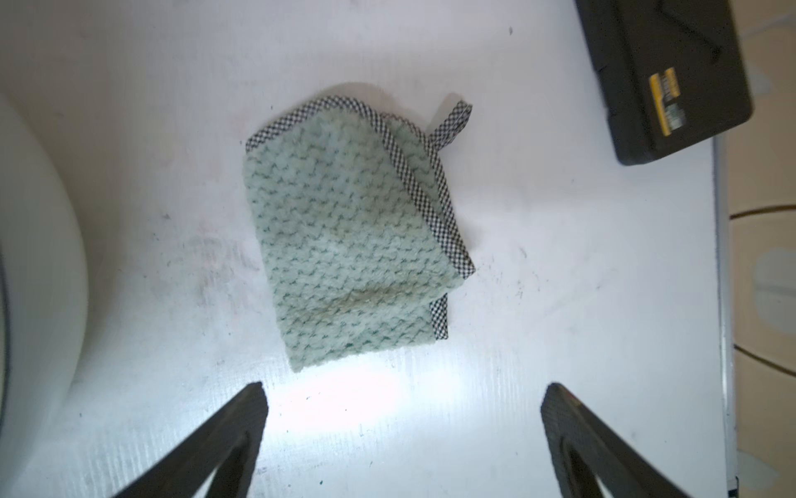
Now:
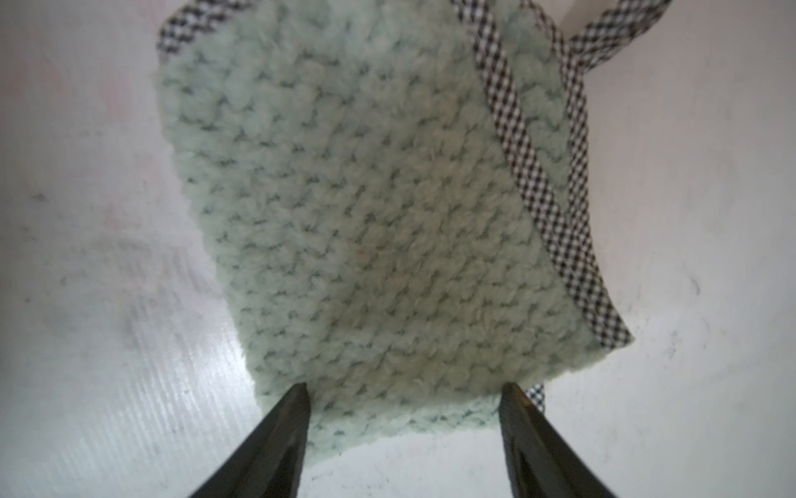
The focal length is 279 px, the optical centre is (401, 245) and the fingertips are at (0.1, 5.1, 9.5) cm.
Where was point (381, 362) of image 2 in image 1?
[348, 296]
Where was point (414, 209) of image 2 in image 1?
[361, 211]
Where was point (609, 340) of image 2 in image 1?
[461, 270]
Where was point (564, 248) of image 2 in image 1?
[438, 228]
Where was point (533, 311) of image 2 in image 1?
[427, 262]
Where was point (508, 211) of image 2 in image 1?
[409, 212]
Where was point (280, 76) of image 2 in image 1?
[300, 155]
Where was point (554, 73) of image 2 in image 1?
[421, 149]
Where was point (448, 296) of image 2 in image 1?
[383, 258]
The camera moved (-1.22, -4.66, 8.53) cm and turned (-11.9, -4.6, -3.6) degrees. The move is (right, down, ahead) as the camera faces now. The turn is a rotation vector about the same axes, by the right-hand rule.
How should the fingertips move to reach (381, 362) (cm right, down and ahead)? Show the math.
In image 1: (348, 296)
Lens distortion: small
With the camera's turn undone = (348, 296) rotated by (11.9, 4.6, 3.6) degrees = (370, 235)
Parallax in y = 235 - 362 = -127 px
Pixels from centre = 235 - 245 = -10 px
Depth = (focal length * move down - pixels from centre * move ahead) / parallax = (279 * (-4.66) - (-10) * 8.53) / (-127) = (-1300.14 - (-85.3)) / (-127) = -1214.84 / (-127) = 9.6 cm
Right of the camera ≈ -0.7 cm
Down from the camera ≈ 3.7 cm
From the fingertips = (right, down, depth) - fingertips = (-0.7, 3.7, 9.6) - (0.1, 5.1, 9.5) = (-0.8, -1.4, 0.1) cm
Between the fingers? maybe
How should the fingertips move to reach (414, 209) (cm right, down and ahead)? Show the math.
In image 1: (361, 211)
Lens distortion: small
With the camera's turn undone = (361, 211) rotated by (11.9, 4.6, 3.6) degrees = (386, 148)
Parallax in y = 148 - 209 = -61 px
Pixels from centre = 148 - 245 = -97 px
Depth = (focal length * move down - pixels from centre * move ahead) / parallax = (279 * (-4.66) - (-97) * 8.53) / (-61) = (-1300.14 - (-827.41)) / (-61) = -472.73 / (-61) = 7.7 cm
Right of the camera = (x - centre x) * depth / focal length = (414 - 401) * 7.7 / 279 = 0.4 cm
Down from the camera = (y - centre y) * depth / focal length = (209 - 245) * 7.7 / 279 = -1.0 cm
From the fingertips = (right, down, depth) - fingertips = (0.4, -1.0, 7.7) - (0.1, 5.1, 9.5) = (0.3, -6.1, -1.8) cm
Between the fingers? no
